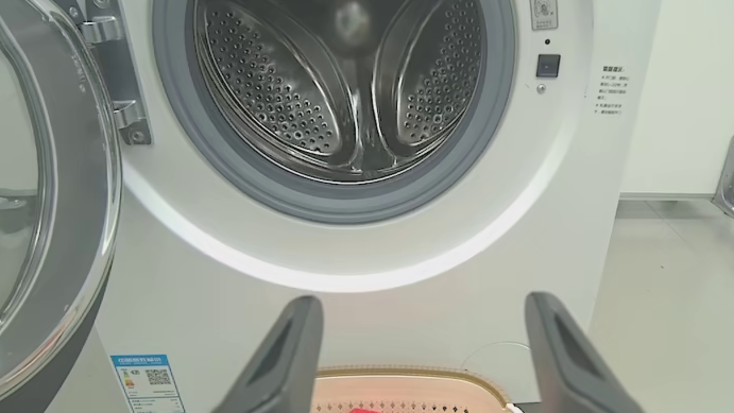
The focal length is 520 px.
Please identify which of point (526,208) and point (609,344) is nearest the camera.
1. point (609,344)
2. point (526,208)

2

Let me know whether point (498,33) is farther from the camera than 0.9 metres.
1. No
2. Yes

1

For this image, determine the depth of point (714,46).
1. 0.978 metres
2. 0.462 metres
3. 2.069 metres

1

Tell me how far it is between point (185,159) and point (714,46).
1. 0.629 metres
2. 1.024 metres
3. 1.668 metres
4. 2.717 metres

2

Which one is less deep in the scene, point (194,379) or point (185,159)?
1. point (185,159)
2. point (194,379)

1

